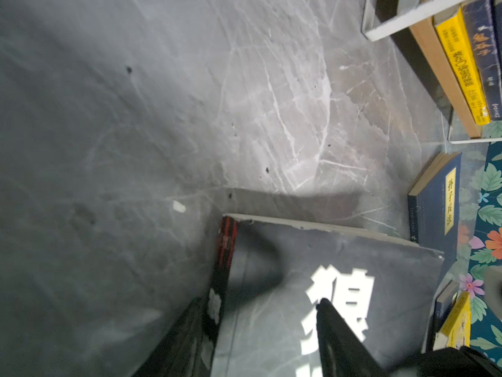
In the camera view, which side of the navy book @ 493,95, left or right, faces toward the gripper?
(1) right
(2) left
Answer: 2
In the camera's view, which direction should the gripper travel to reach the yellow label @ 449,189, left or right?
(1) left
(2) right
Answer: 2
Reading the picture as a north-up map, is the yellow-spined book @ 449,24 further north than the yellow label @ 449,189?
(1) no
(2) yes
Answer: 2
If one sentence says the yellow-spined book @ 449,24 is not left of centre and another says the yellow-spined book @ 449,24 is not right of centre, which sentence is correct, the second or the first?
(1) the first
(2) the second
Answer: 1
